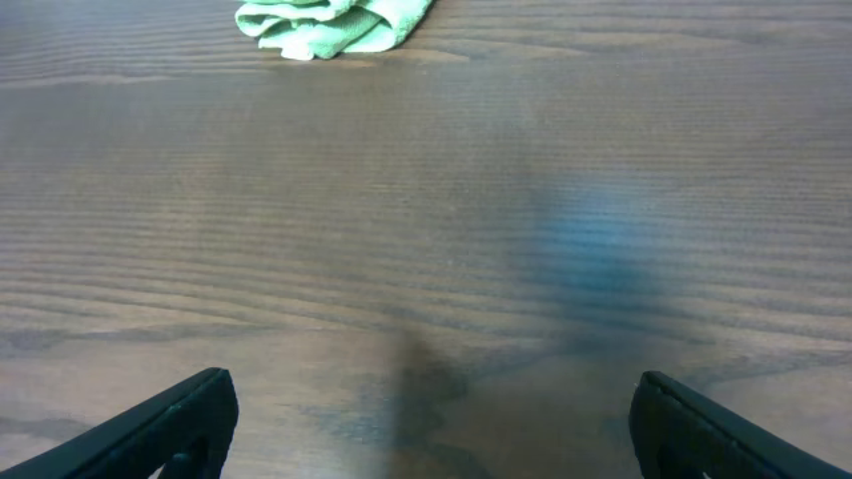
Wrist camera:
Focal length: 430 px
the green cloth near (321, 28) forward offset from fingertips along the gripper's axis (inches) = 9.7
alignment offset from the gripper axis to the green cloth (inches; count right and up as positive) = [-2.8, +2.9]
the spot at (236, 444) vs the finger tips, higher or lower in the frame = lower
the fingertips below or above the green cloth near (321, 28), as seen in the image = below
